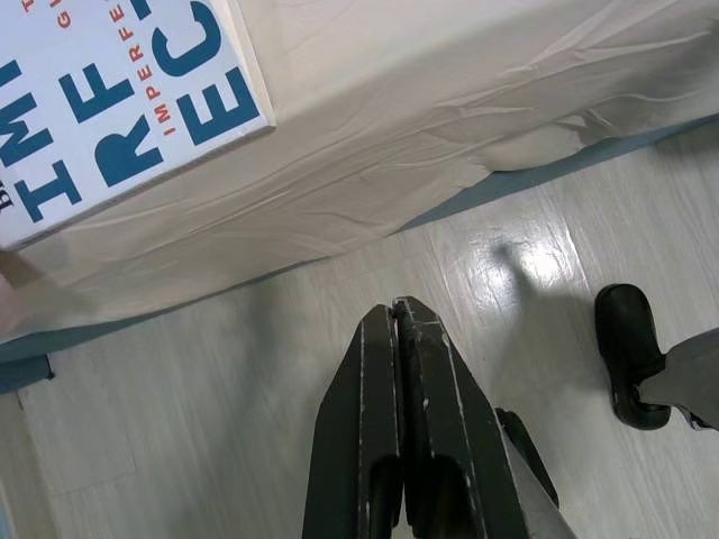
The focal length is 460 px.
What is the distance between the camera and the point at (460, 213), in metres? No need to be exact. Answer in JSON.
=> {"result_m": 0.65}
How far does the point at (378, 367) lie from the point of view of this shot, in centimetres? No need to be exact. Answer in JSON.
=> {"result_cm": 8}
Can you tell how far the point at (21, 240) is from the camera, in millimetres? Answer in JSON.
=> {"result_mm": 272}
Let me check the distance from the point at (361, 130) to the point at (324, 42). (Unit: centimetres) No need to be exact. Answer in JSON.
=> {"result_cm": 5}
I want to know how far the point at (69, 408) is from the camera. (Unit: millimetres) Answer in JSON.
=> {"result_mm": 720}
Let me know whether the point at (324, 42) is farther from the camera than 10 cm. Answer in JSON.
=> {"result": true}
